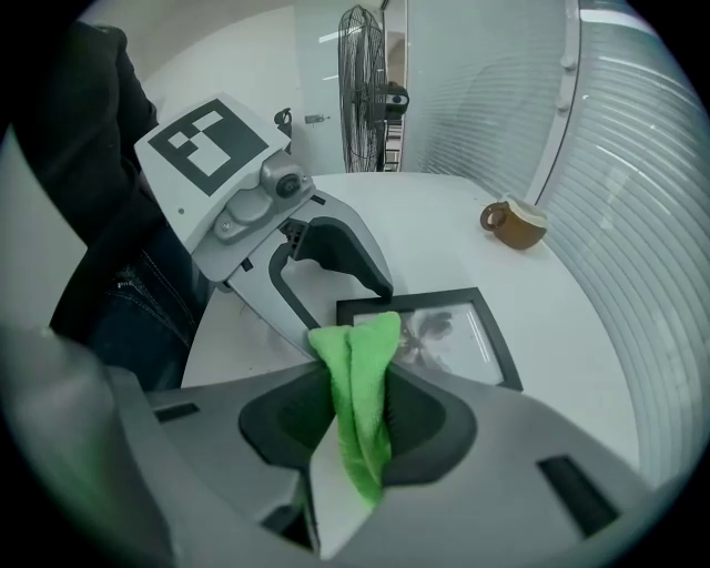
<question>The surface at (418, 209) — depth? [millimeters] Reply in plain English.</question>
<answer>The camera is 302 millimeters from the surface at (418, 209).</answer>
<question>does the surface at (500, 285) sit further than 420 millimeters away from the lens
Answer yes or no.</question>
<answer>No.</answer>
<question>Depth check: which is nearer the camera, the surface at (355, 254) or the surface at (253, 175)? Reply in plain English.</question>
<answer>Closer: the surface at (253, 175)</answer>
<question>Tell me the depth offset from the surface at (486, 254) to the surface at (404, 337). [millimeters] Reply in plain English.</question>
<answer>That's about -79 millimeters.</answer>
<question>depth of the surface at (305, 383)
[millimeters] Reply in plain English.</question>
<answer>Roughly 67 millimeters from the viewpoint.</answer>
